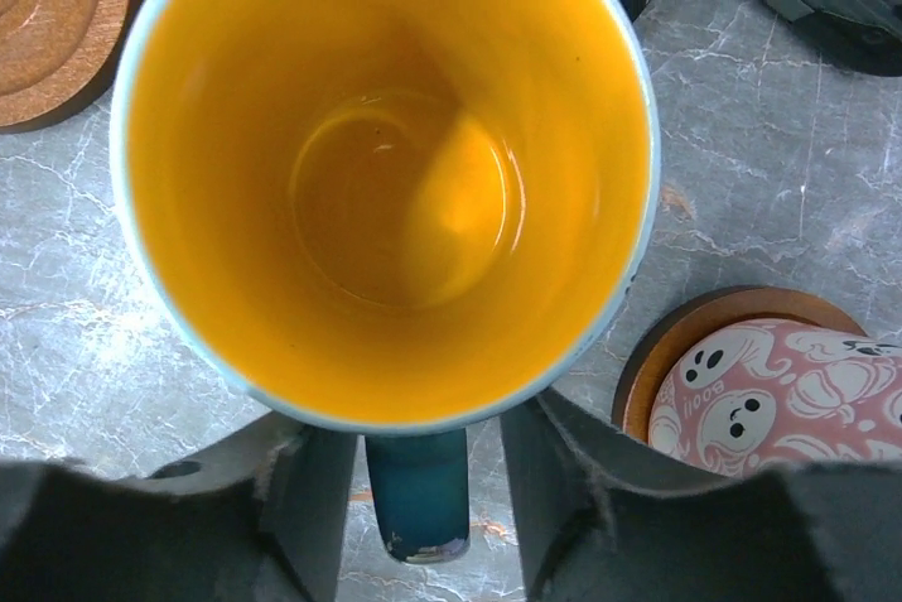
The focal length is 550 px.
Euclidean distance to the black case near (x=881, y=37) from fingertips (centimeters):
18.2
